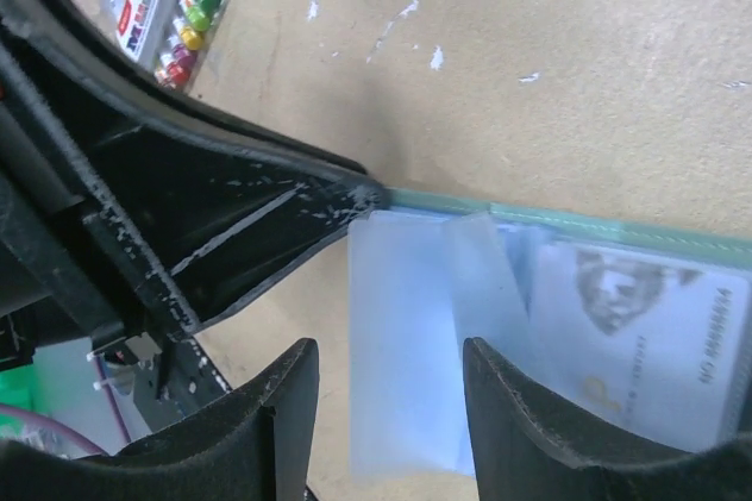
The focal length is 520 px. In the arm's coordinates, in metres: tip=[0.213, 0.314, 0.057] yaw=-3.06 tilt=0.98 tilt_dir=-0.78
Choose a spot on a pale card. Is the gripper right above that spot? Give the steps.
Pale card: pixel (643, 333)
Going straight down, the gripper lands at: (456, 325)
Gap right in the picture ≈ 0.055 m
Gap up in the picture ≈ 0.007 m
Picture right, in the arm's axes = (cos(yaw), sin(yaw)) = (cos(-3.06), sin(-3.06)) = (-0.997, -0.082)
Picture up, in the arm's axes = (-sin(yaw), cos(yaw)) = (0.082, -0.997)
Move = gap right * picture right + gap up * picture up = 0.055 * (-0.997, -0.082) + 0.007 * (0.082, -0.997) = (-0.054, -0.011) m
Goal = tip + move = (0.213, 0.314) + (-0.054, -0.011) = (0.159, 0.303) m
Distance to move = sqrt((-0.054)^2 + (-0.011)^2) = 0.055 m
Lined up (within 0.02 m)? 0.055 >= 0.02, so no
